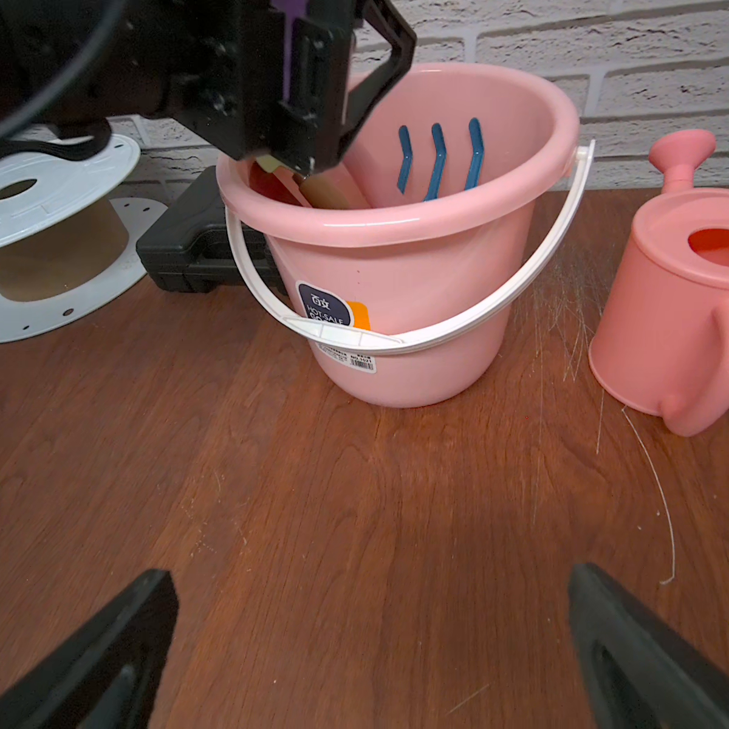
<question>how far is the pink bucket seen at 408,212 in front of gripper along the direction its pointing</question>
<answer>12.2 centimeters</answer>
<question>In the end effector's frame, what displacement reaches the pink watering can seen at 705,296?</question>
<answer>right by 17.9 centimeters, up by 1.7 centimeters, forward by 15.3 centimeters</answer>
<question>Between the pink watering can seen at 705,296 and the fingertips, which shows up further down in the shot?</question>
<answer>the fingertips</answer>
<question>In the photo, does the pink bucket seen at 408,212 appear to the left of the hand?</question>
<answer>no</answer>
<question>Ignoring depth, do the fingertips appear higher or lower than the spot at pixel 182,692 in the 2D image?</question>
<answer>higher</answer>
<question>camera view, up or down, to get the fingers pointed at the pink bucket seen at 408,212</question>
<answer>up</answer>
